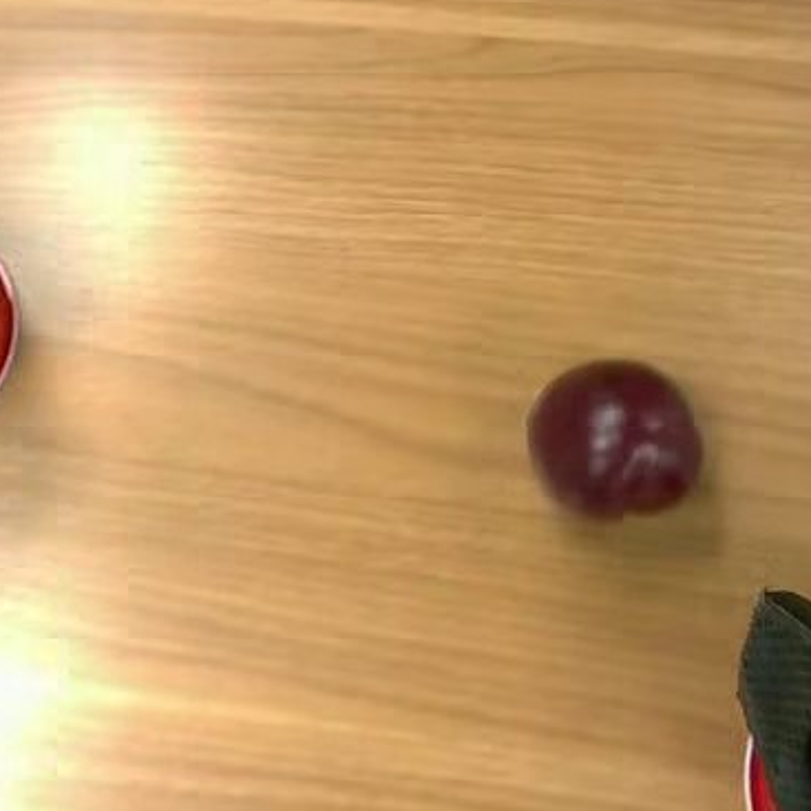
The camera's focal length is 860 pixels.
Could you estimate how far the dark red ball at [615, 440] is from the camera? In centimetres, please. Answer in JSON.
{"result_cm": 25.9}
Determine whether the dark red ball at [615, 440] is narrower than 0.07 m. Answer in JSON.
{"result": true}
